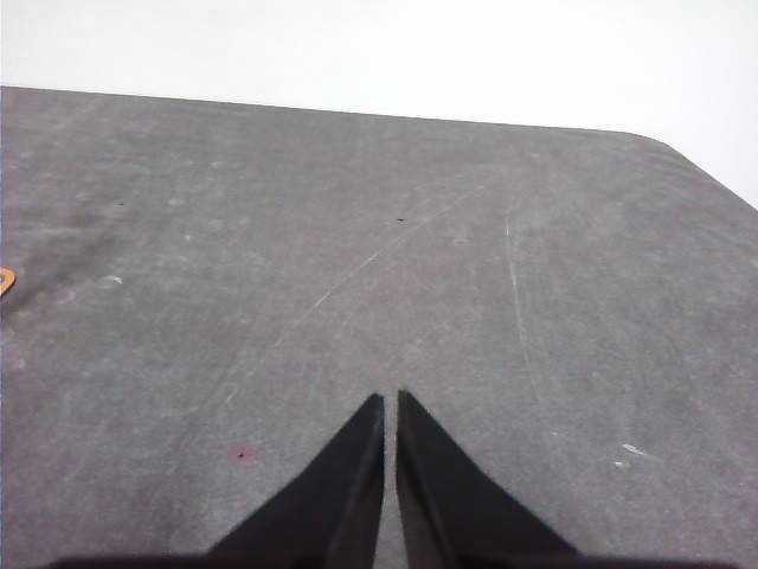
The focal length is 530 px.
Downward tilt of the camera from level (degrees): 35°
